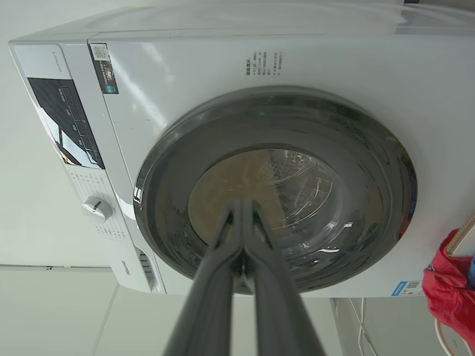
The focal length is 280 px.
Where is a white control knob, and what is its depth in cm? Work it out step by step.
Pixel: (96, 208)
Edge pixels: (86, 199), (106, 219)
Size in the image = √((106 − 86)² + (219 − 199)²) = 28 px
True size ≈ 5.3 cm
Distance from the camera = focal length × true size / size in the image = 280 × 5.3 / 28 = 53.0 cm
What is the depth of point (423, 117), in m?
0.403
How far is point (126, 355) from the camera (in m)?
1.376
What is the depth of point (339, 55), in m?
0.350
